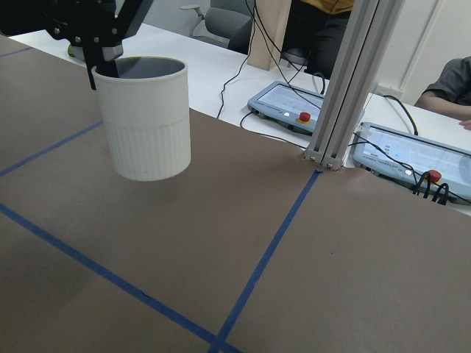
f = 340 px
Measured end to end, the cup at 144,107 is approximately 13.4 centimeters.
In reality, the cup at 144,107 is 8.7 centimeters wide.
